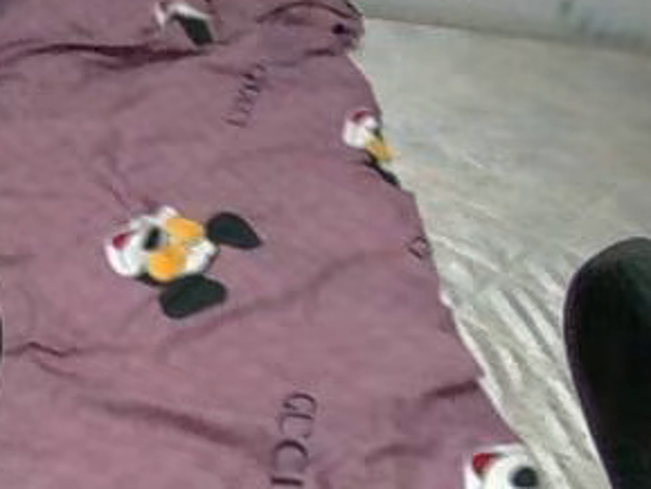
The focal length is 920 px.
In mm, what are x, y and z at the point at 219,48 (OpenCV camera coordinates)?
(-124, -226, 1055)

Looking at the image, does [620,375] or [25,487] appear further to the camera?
[25,487]

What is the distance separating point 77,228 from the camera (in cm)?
74.8

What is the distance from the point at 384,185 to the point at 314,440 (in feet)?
1.218

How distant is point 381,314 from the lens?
2.403 feet

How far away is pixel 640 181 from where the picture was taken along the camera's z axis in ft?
3.606

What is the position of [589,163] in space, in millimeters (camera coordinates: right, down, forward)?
(304, -94, 1105)

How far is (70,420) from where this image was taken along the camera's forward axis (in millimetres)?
577

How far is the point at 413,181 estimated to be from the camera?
3.196 ft

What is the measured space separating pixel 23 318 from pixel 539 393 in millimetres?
397

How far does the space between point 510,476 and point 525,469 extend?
0.61 inches

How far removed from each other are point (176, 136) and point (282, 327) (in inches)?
11.34

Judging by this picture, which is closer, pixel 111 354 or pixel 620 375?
pixel 620 375

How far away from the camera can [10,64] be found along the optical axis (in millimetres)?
930

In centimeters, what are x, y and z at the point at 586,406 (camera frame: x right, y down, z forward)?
(2.8, 1.8, 10.2)

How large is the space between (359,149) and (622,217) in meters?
0.290

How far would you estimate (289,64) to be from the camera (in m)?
1.073

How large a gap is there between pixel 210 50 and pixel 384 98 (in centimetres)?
22.7

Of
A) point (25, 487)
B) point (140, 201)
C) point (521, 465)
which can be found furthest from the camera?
point (140, 201)

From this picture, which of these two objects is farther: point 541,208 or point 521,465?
point 541,208

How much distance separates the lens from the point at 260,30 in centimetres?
111.4

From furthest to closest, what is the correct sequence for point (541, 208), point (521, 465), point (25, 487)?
1. point (541, 208)
2. point (521, 465)
3. point (25, 487)

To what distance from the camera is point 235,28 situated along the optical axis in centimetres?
110.1
